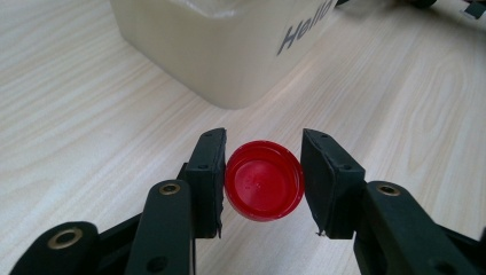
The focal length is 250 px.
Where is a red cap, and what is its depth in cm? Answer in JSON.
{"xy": [264, 178], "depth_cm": 10.0}
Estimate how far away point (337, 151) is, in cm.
8.5
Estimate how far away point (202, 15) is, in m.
0.117
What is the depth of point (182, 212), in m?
0.062
